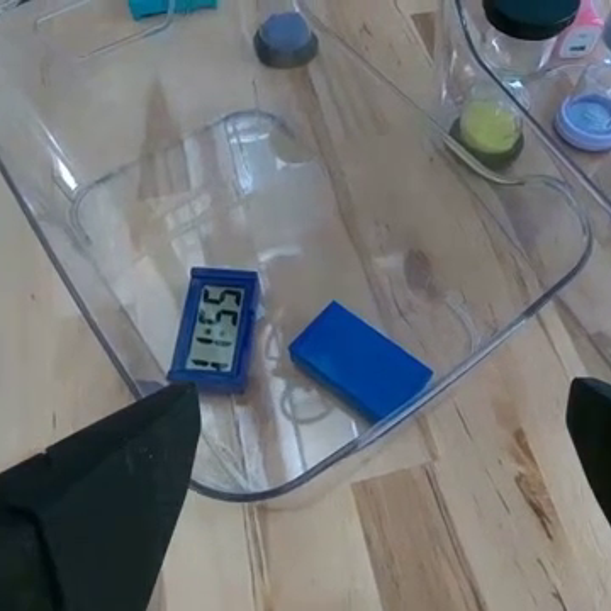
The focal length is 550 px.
Q: Before I do anything, I need to know how wide the blue block is. I need it in m. Reply in plain English.
A: About 0.04 metres.
Q: How long does the blue block measure from end to end in m? Reply in plain English.
A: Best guess, 0.06 metres.
Q: I want to know how far the blue block near (x=358, y=360) is from the small blue clock near (x=214, y=326). I need it in m. Reply in plain English.
A: I get 0.07 metres.
Q: What's the actual width across the small blue clock in m? Reply in plain English.
A: 0.04 metres wide.
Q: Give me a length estimate for the small blue clock. I need it in m. Reply in plain English.
A: 0.06 metres or so.
Q: How far is the small blue clock from where the picture was taken in m? Reply in plain English.
A: It's roughly 0.27 metres from the lens.
